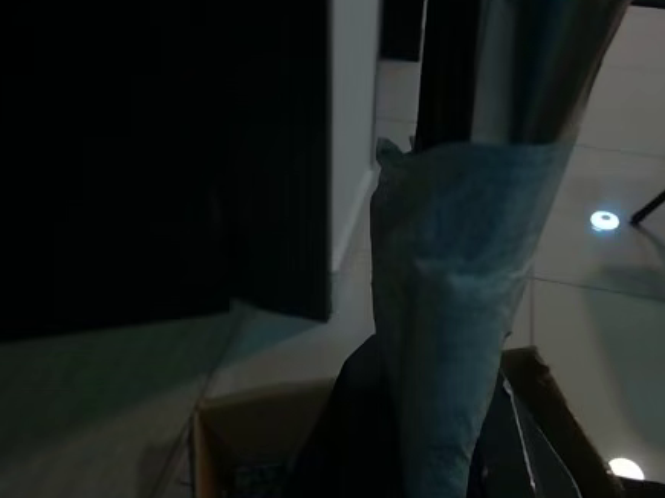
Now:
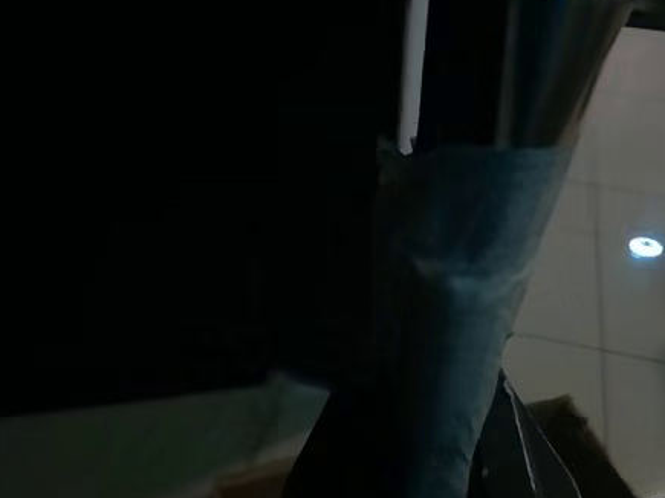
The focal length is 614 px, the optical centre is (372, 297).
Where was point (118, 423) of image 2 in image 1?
[91, 348]
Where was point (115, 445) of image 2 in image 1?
[88, 365]
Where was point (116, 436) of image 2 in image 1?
[90, 358]
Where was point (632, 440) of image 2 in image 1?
[553, 350]
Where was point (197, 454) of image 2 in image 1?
[164, 371]
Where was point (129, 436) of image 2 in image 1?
[101, 358]
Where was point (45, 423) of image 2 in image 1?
[23, 350]
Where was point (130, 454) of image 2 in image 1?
[103, 372]
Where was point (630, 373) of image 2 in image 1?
[555, 296]
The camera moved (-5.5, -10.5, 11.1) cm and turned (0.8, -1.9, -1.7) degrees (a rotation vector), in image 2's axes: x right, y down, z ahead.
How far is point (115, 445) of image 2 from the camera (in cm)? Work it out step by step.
Match in image 1: (88, 365)
Lens distortion: small
Without the rotation = (88, 365) rotated by (-0.8, 1.9, 1.7) degrees = (110, 365)
Disparity in y = 365 - 445 = -80 px
Pixels from centre = 365 - 297 = 68 px
Depth = (focal length * move down - pixels from centre * move ahead) / disparity = (614 * (-10.5) - 68 * 11.1) / (-80) = (-6447 - 754.8) / (-80) = -7201.8 / (-80) = 90.0 cm
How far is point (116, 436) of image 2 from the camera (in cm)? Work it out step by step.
Match in image 1: (90, 358)
Lens distortion: small
Without the rotation = (90, 358) rotated by (-0.8, 1.9, 1.7) degrees = (112, 358)
Disparity in y = 358 - 436 = -78 px
Pixels from centre = 358 - 297 = 61 px
Depth = (focal length * move down - pixels from centre * move ahead) / disparity = (614 * (-10.5) - 61 * 11.1) / (-78) = (-6447 - 677.1) / (-78) = -7124.1 / (-78) = 91.3 cm
